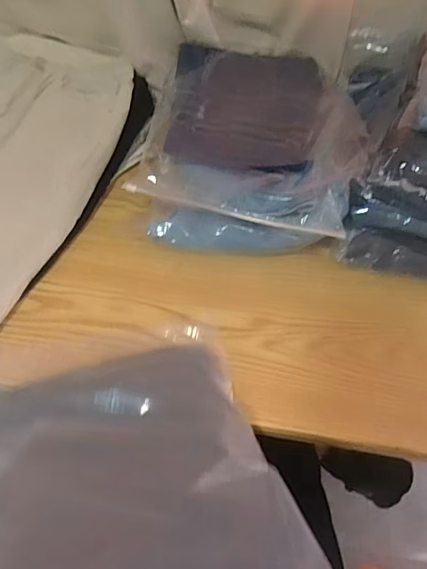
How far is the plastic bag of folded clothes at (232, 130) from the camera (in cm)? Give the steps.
Endpoints: (156, 111), (367, 162)
Actual span ≈ 31.4 cm
Span in the image = √((367 − 156)² + (162 − 111)²) = 217 px
Focal length ≈ 460 px
Depth = focal length × actual span ÷ span in the image = 460 × 31.4 ÷ 217 = 66.6 cm
